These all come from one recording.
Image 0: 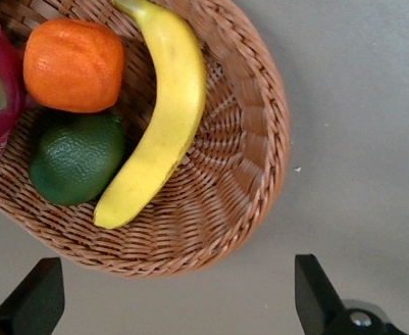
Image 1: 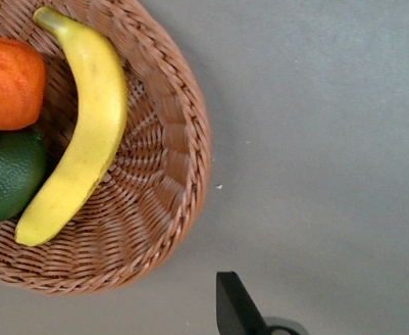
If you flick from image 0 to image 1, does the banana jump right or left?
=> left
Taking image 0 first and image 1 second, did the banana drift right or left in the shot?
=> left
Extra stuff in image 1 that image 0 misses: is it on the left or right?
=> right
